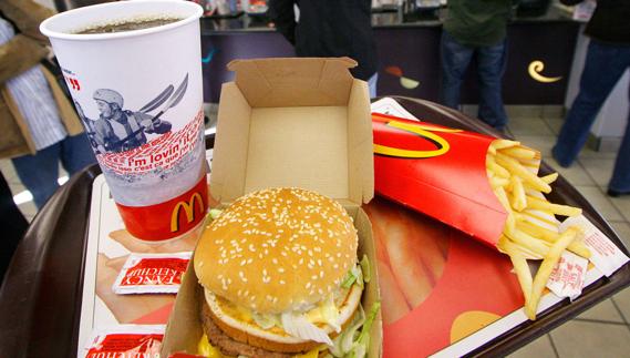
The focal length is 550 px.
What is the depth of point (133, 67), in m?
0.308
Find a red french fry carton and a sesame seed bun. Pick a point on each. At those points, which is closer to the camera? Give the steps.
Red french fry carton: pixel (437, 174), depth ~ 39.2 cm
Sesame seed bun: pixel (277, 251), depth ~ 31.3 cm
Compare the depths: 31.3 < 39.2
Answer: sesame seed bun
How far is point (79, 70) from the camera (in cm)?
30.7
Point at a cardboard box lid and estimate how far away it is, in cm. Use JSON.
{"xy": [293, 130], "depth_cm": 42.1}
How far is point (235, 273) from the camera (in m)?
0.307
